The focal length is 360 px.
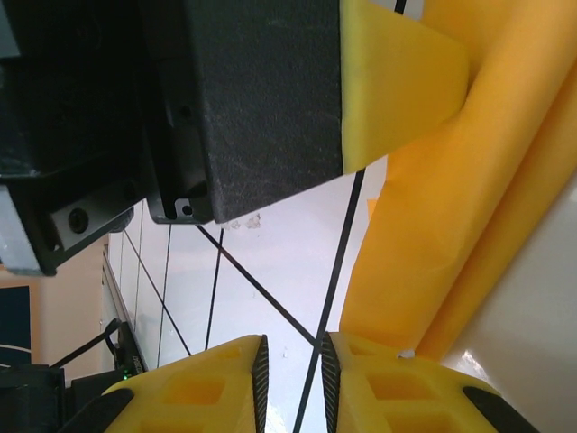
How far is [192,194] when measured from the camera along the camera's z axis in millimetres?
96

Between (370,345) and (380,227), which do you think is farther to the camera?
(380,227)

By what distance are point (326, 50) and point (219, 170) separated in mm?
35

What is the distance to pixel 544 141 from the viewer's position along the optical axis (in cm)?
7.6

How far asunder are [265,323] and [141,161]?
0.111 meters

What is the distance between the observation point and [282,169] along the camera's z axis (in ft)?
0.264

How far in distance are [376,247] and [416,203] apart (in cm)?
1.7

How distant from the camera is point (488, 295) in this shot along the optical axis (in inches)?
3.51

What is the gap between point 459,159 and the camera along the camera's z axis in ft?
0.282

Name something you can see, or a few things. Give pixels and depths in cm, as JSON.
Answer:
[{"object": "paper", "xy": [451, 207], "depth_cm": 8.6}]

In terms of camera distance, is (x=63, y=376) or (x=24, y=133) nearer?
(x=24, y=133)

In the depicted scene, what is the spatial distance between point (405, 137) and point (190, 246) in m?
0.212

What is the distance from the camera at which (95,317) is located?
26.34 inches

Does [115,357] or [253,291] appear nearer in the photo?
[253,291]

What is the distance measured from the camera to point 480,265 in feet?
0.288

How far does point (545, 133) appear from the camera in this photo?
76mm

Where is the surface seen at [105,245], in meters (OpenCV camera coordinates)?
(-0.322, 0.045, 0.626)

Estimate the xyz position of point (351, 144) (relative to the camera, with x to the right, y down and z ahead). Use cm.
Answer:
(1.3, -1.6, 7.6)
